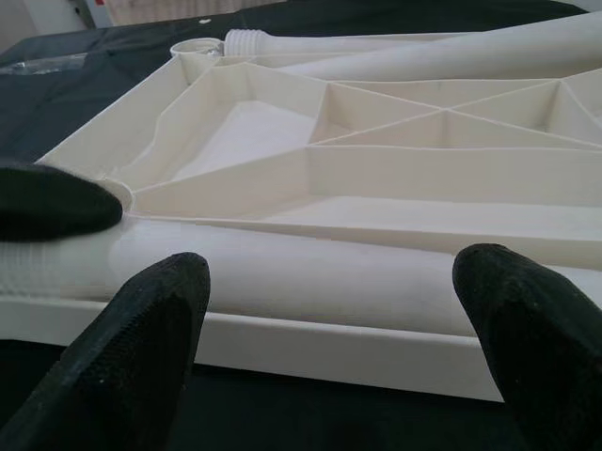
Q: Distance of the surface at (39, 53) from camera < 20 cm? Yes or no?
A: no
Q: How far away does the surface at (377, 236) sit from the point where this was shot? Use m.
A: 0.140 m
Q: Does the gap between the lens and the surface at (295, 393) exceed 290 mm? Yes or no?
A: no
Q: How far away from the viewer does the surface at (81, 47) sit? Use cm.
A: 50.7 cm
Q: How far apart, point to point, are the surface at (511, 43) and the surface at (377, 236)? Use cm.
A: 22.5 cm
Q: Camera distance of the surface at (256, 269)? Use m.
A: 0.131 m
